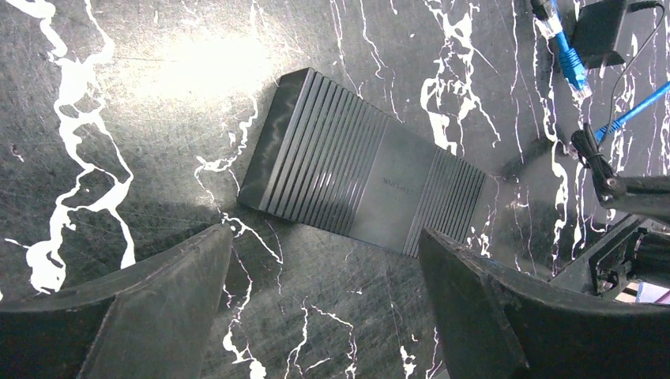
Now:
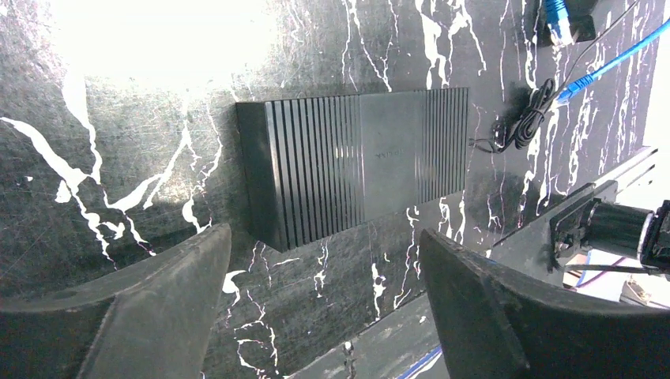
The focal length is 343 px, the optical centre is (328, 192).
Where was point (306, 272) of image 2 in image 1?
[337, 368]
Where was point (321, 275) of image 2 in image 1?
[352, 368]
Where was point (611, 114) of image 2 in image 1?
[649, 140]
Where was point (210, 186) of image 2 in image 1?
[245, 317]
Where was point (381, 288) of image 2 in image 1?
[411, 366]
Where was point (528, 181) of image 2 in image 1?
[559, 229]
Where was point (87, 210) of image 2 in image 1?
hidden
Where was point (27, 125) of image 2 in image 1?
hidden
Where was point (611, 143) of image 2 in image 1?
[655, 166]
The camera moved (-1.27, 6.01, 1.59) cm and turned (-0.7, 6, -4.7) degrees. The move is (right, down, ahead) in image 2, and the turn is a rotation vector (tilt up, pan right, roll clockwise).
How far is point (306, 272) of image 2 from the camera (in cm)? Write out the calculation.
Same point in image 1: (337, 368)
Lens distortion: small
Corrected for the turn = (337, 368) rotated by (0.7, -6, 4.7) degrees = (287, 362)
Disparity in y = 362 - 272 = 90 px
Pixels from centre = 362 - 192 = 170 px
Depth = (focal length * move down - pixels from centre * move ahead) / disparity = (343 * 6.01 - 170 * 1.59) / 90 = (2061.43 - 270.3) / 90 = 1791.13 / 90 = 19.9 cm
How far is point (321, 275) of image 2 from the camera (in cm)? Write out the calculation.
Same point in image 1: (352, 368)
Lens distortion: small
Corrected for the turn = (352, 368) rotated by (0.7, -6, 4.7) degrees = (302, 363)
Disparity in y = 363 - 275 = 88 px
Pixels from centre = 363 - 192 = 171 px
Depth = (focal length * move down - pixels from centre * move ahead) / disparity = (343 * 6.01 - 171 * 1.59) / 88 = (2061.43 - 271.89) / 88 = 1789.54 / 88 = 20.3 cm
